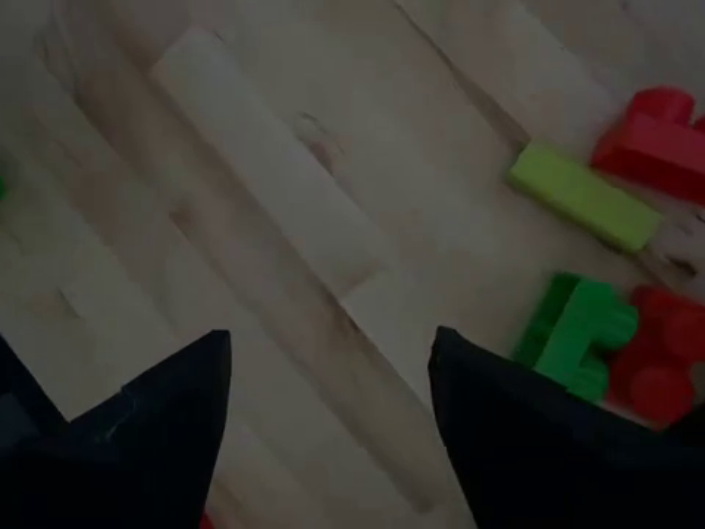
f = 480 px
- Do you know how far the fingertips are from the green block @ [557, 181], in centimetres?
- The gap is 19.5 cm.
